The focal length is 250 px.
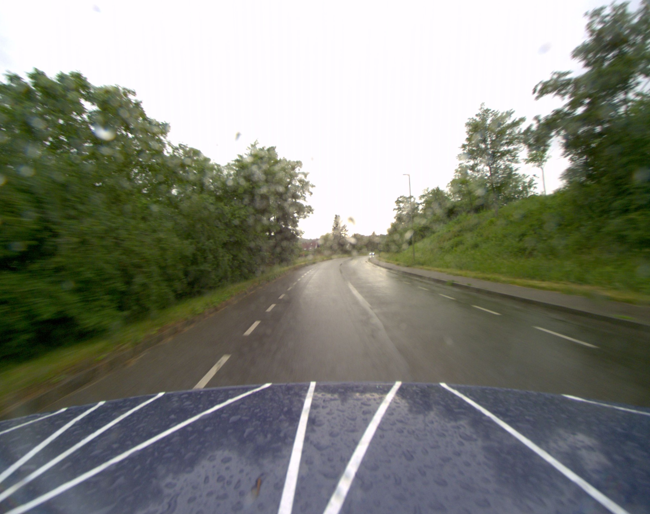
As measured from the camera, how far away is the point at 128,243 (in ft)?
19.3

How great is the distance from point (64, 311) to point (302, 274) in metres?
16.4

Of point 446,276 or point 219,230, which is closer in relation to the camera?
point 219,230

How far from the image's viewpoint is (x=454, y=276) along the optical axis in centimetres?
1392

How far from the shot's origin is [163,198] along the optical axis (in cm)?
1051

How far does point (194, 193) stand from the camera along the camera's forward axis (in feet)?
34.8

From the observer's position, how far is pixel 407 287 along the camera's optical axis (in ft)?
38.2

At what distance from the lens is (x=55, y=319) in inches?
140

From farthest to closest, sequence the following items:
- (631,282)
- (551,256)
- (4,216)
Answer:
(551,256), (631,282), (4,216)

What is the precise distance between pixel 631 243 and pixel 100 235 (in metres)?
14.3

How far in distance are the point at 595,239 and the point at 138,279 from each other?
1372 centimetres

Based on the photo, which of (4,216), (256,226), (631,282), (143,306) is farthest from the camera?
(256,226)

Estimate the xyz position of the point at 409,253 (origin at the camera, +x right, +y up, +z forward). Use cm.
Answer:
(1021, 48, 3148)

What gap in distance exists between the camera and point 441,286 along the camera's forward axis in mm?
12029

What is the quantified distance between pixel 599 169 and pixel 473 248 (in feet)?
27.8

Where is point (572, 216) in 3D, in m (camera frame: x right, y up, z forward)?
(11.34, 1.88, 12.17)

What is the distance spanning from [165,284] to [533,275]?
42.7ft

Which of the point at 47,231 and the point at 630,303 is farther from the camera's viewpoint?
the point at 630,303

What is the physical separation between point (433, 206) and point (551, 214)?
34.2 m

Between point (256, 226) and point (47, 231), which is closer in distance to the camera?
point (47, 231)

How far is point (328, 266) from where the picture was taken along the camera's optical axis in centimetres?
2896

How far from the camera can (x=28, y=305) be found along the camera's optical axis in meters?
3.54

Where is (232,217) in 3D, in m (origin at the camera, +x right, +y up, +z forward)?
(-3.95, 1.68, 10.49)
